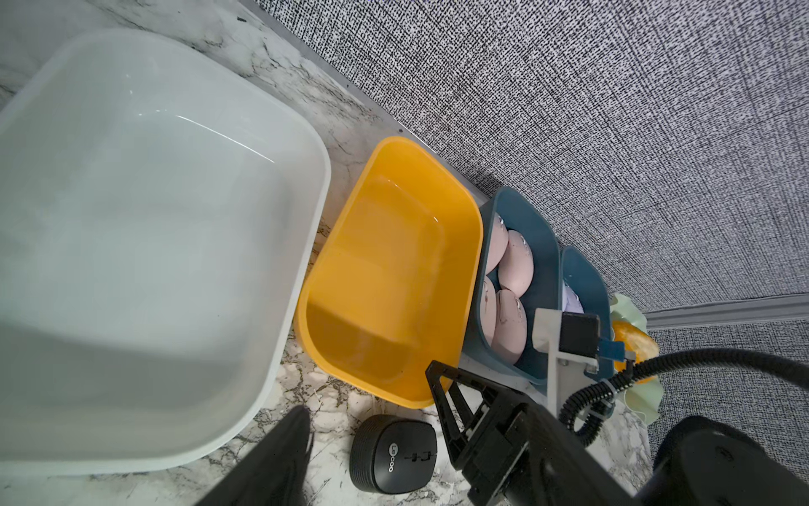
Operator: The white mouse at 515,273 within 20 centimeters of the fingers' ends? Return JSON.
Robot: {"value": false}
